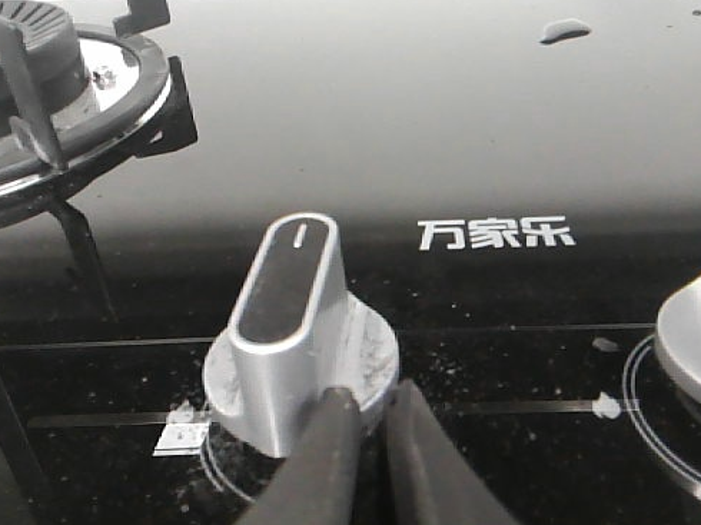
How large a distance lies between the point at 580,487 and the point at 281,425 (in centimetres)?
6.3

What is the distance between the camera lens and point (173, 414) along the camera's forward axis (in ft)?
0.574

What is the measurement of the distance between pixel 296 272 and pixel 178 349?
61 mm

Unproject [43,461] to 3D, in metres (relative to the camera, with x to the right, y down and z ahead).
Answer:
(-0.070, 0.046, 0.168)

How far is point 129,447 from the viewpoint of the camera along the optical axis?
0.553 feet

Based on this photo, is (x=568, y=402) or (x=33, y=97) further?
(x=33, y=97)

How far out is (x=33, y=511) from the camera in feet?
0.516

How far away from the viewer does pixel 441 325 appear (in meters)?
0.190

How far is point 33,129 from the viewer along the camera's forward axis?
259 mm

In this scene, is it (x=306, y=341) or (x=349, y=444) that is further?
(x=306, y=341)

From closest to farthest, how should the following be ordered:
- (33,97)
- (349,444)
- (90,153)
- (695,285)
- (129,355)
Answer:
(349,444)
(695,285)
(129,355)
(33,97)
(90,153)

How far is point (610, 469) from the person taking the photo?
150 mm

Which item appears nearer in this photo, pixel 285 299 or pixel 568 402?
pixel 285 299

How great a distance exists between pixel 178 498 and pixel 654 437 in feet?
0.342

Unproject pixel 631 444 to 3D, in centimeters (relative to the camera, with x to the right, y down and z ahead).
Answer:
(6.1, 4.0, 15.4)

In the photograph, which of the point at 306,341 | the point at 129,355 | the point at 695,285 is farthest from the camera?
the point at 129,355

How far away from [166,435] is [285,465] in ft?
0.299

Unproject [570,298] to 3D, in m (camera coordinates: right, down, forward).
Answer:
(0.061, 0.010, 0.194)

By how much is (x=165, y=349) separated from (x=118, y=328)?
1.9cm

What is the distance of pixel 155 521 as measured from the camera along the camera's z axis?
15.2 centimetres

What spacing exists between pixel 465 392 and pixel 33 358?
11.6 centimetres

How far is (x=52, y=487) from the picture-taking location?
16.2 cm

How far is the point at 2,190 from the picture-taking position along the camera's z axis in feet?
0.849
